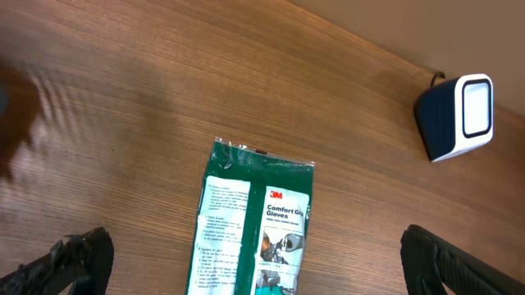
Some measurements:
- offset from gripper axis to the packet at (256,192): left 0.8 cm, down 11.4 cm
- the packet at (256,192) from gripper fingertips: 22.1 cm
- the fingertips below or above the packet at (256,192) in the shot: below
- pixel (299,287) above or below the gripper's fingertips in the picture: below
